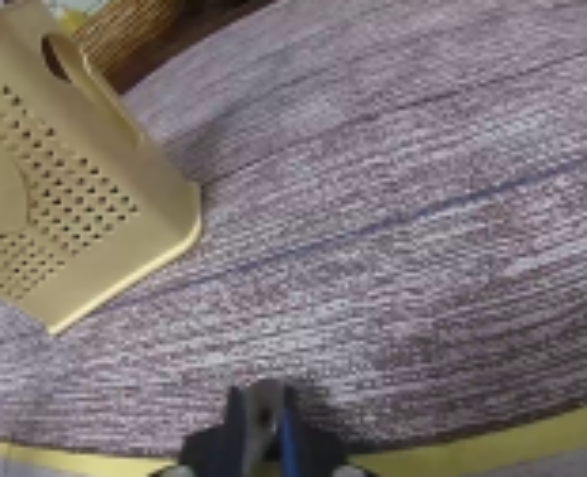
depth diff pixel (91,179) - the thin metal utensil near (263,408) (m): 0.051
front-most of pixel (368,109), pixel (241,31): pixel (368,109)
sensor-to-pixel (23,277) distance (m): 0.197
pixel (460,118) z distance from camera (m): 0.178
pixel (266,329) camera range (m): 0.153
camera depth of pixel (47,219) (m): 0.175
